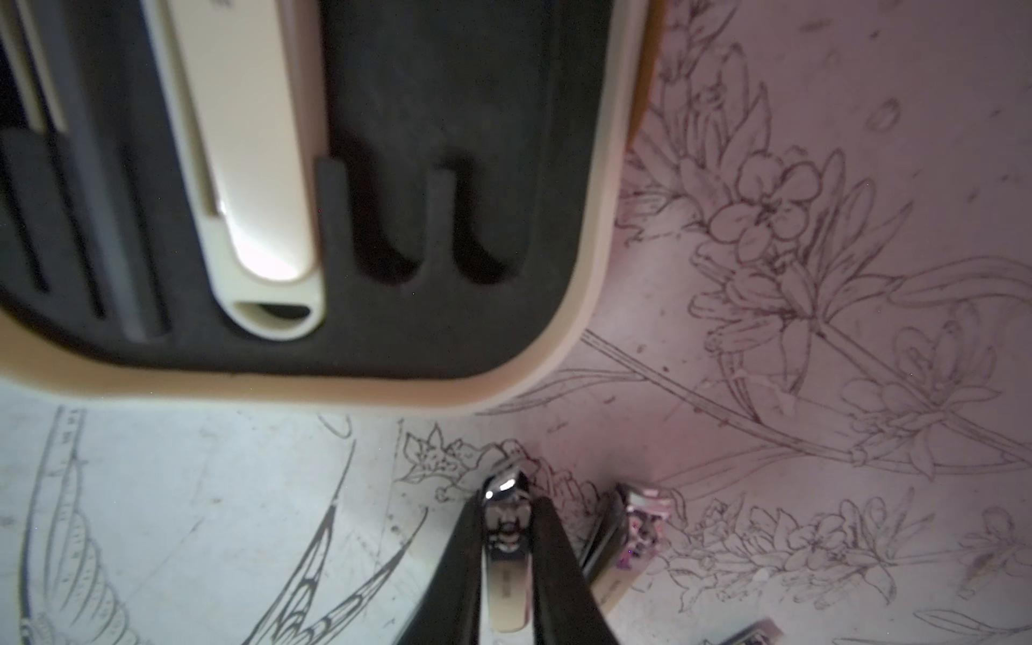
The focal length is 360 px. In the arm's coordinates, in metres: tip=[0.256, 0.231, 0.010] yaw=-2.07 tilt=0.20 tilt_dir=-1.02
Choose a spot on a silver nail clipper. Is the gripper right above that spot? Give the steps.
Silver nail clipper: at (625, 543)
Where the gripper would land: (510, 521)
Error right in the image ≈ 0.030 m
Error up in the image ≈ -0.004 m
Image right, in the arm's axes = (cos(yaw), sin(yaw)) = (cos(-2.07), sin(-2.07)) = (-0.479, -0.878)
Image up, in the arm's axes = (-sin(yaw), cos(yaw)) = (0.878, -0.479)
Move = error right * image right + error up * image up = 0.030 * (-0.479, -0.878) + (-0.004) * (0.878, -0.479) = (-0.018, -0.024) m
Target = tip + move = (0.256, 0.231) + (-0.018, -0.024) = (0.238, 0.207) m
Distance to move = sqrt((-0.018)^2 + (-0.024)^2) = 0.030 m
Lined up (within 0.02 m)? 0.030 >= 0.02, so no
